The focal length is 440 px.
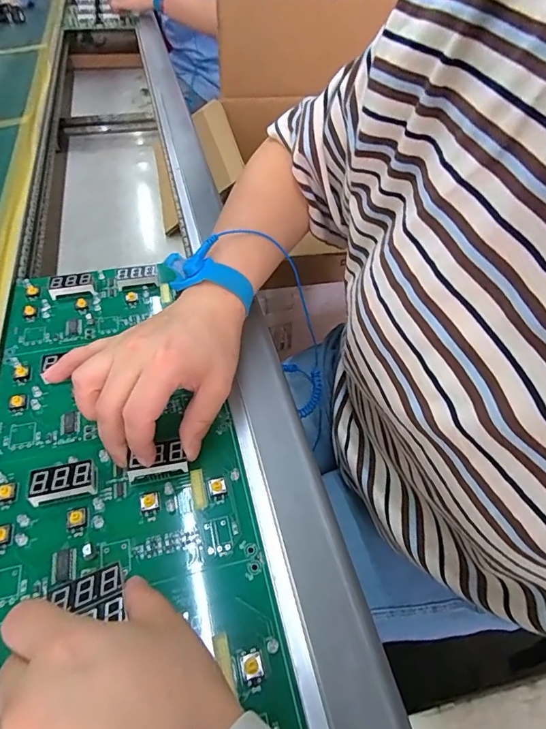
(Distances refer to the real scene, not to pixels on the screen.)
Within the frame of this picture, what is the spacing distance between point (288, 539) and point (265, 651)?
0.188 feet

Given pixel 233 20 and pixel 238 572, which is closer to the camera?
pixel 238 572

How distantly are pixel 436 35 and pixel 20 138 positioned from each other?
574mm

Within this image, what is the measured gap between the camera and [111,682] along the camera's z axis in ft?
0.52

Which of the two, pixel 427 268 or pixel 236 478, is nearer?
pixel 427 268

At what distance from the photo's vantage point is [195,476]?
298 millimetres

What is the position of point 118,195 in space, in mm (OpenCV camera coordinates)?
(-261, -284, 742)

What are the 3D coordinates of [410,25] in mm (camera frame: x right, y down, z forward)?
(74, -181, 235)

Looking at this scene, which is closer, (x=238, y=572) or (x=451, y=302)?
(x=451, y=302)

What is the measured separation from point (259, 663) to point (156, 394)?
15.6 cm

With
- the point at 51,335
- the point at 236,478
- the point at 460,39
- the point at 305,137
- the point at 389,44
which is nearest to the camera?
the point at 460,39

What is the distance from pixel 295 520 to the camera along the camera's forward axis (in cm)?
27.2

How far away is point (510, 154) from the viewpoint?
0.20 meters

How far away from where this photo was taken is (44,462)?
0.984ft

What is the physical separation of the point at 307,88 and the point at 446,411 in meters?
0.79

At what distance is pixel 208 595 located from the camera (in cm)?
25.2

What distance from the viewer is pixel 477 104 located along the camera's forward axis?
216 millimetres

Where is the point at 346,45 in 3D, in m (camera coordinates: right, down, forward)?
(0.131, -0.564, 0.779)

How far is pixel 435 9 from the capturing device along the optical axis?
8.76 inches

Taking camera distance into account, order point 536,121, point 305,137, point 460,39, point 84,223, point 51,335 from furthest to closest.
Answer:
point 84,223
point 51,335
point 305,137
point 460,39
point 536,121

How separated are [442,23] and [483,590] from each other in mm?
306

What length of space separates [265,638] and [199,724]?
9.6 cm

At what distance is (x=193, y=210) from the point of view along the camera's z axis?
497 millimetres
